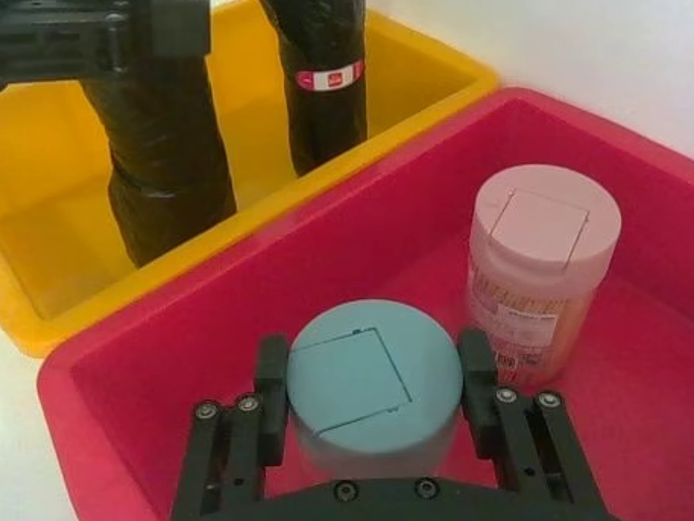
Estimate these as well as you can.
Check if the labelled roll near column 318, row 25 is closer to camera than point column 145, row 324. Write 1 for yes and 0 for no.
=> 0
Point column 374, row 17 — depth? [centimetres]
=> In camera coordinates, point column 374, row 17 has a depth of 34 centimetres.
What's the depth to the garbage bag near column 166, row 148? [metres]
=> The depth of the garbage bag near column 166, row 148 is 0.24 metres.
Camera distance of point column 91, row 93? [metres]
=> Point column 91, row 93 is at a depth of 0.22 metres.
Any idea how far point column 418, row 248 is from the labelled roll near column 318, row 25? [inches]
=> The estimated distance from the labelled roll near column 318, row 25 to point column 418, row 248 is 4 inches.
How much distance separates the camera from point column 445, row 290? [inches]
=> Point column 445, row 290 is at a depth of 11 inches.
